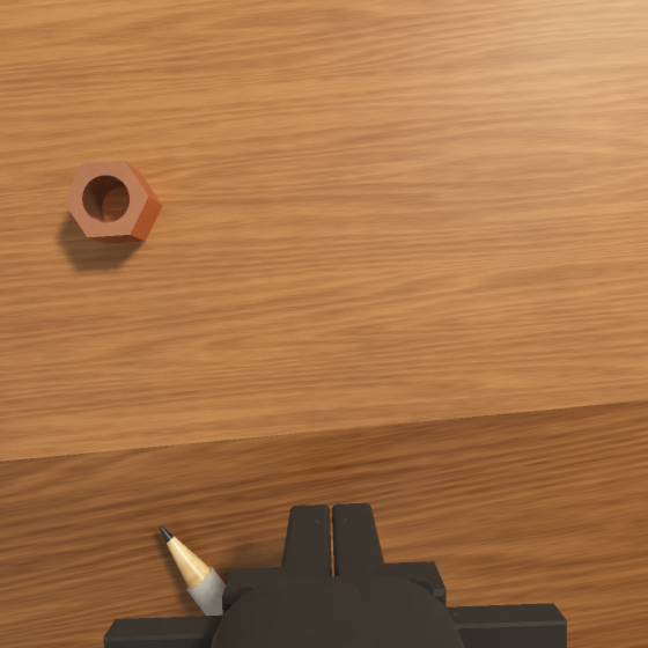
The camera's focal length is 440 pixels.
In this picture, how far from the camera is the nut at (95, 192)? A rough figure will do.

I'd estimate 16 cm.

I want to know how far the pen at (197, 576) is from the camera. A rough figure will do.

Close to 16 cm.

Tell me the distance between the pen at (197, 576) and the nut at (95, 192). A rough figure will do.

~14 cm

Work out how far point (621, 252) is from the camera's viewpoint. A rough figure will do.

Somewhere near 17 cm.

